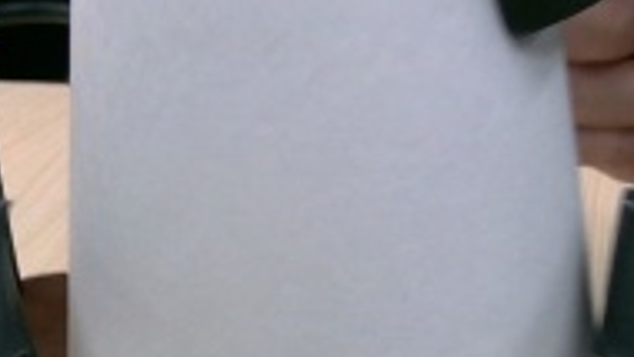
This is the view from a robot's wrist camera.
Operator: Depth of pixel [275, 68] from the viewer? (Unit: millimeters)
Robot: 77 millimeters
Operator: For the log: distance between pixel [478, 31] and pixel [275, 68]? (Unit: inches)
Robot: 0.9 inches
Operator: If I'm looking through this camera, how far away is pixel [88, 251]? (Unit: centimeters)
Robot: 9.0 centimeters
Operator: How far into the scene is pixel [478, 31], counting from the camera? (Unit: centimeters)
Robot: 8.2 centimeters
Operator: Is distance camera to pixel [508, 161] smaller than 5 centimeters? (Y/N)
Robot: N
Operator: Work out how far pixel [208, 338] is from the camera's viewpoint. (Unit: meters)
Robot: 0.081 meters
